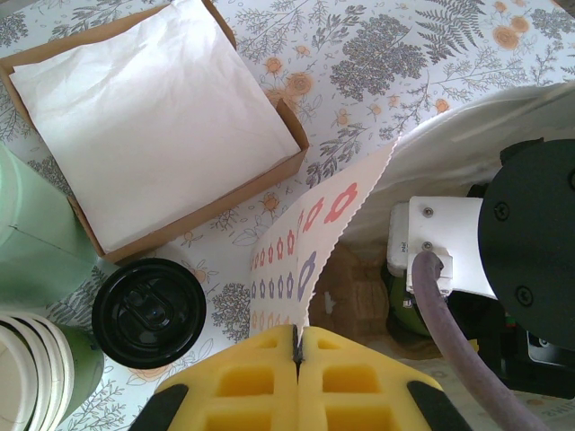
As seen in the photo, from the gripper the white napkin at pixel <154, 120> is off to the left.
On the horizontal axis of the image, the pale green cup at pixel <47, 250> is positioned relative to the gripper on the left.
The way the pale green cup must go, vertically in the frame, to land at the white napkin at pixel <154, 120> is up.
